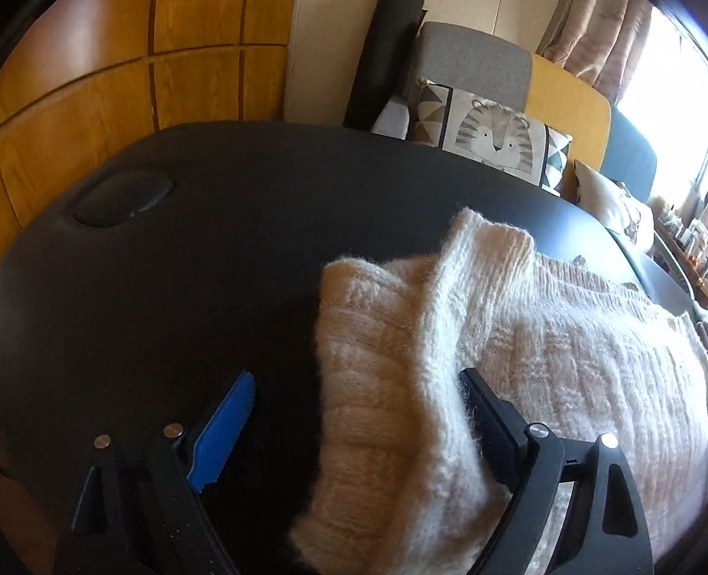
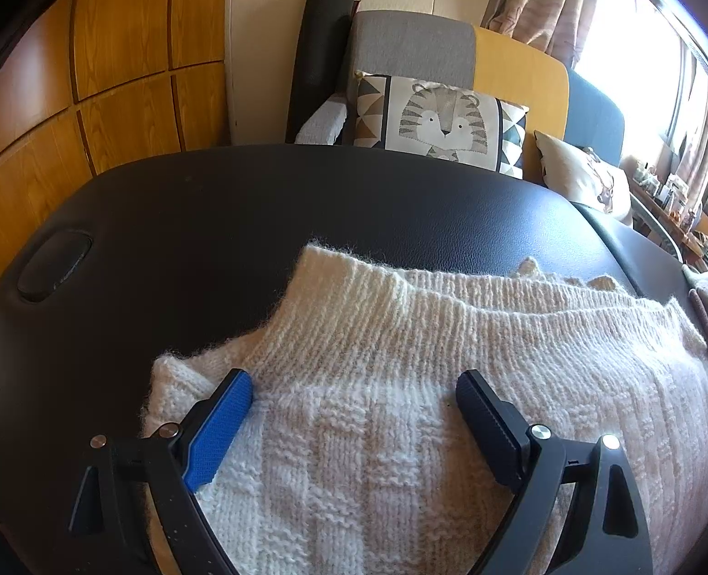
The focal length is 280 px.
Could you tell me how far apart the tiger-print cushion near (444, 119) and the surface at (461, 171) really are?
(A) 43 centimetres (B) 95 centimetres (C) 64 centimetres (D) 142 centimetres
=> A
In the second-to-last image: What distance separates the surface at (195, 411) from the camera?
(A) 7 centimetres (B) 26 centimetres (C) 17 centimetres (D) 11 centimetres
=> D
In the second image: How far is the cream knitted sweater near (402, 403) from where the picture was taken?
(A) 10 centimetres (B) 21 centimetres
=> A
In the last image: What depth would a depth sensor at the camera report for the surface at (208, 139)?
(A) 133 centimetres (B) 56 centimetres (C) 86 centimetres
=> C
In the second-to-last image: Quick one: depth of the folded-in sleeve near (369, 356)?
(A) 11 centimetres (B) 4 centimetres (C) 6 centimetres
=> A
